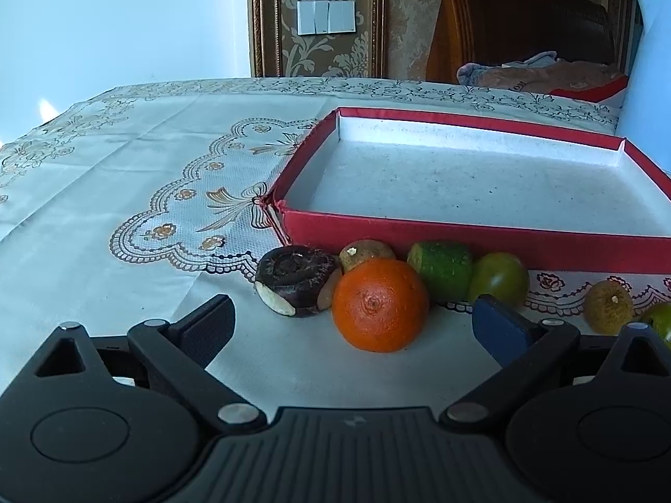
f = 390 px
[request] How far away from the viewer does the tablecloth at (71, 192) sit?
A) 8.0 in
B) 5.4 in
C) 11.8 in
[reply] C) 11.8 in
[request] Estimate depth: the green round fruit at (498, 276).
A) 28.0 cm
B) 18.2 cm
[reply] B) 18.2 cm
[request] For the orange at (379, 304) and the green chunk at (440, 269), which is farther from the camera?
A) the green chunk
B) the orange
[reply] A) the green chunk
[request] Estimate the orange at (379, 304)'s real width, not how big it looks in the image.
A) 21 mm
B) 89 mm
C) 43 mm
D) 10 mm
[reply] C) 43 mm
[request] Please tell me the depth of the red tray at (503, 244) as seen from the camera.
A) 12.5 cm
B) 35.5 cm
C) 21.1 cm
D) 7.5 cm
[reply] C) 21.1 cm
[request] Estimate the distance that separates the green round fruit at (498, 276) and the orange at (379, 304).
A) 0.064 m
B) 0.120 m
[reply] A) 0.064 m
